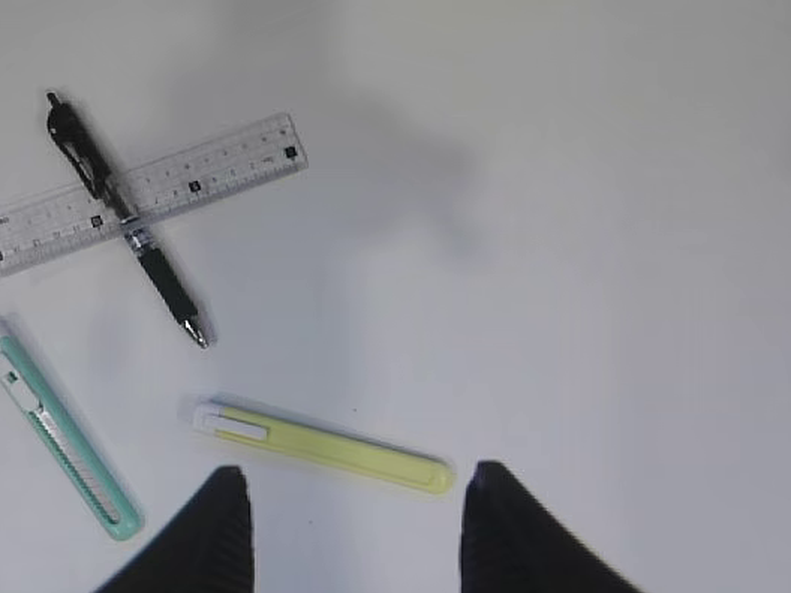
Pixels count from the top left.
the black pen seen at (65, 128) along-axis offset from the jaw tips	27.5 centimeters.
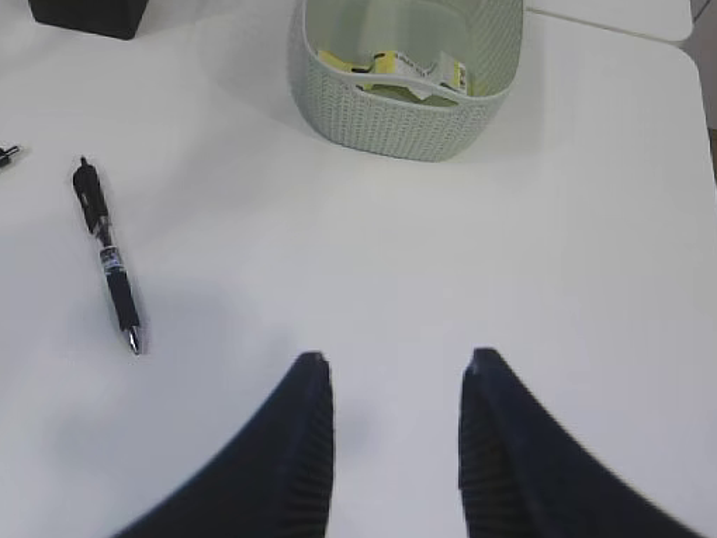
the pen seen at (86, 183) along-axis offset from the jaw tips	33.3 centimeters.
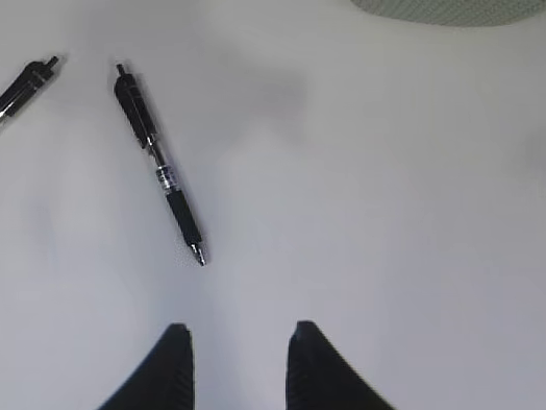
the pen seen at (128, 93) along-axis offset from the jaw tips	25.3 centimeters.
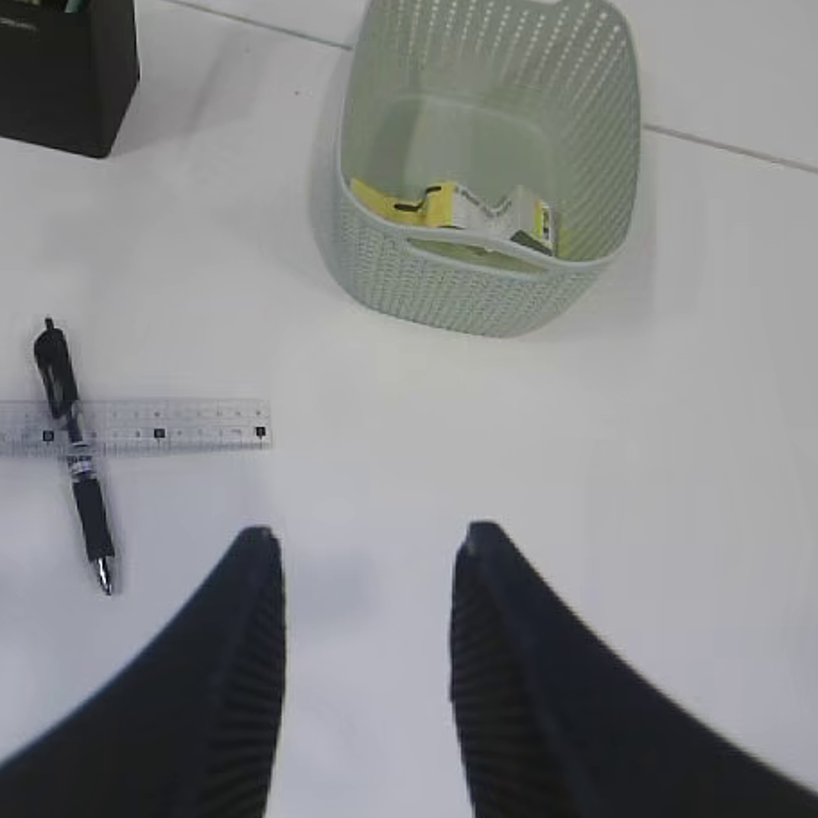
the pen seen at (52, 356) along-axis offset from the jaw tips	30.5 centimeters.
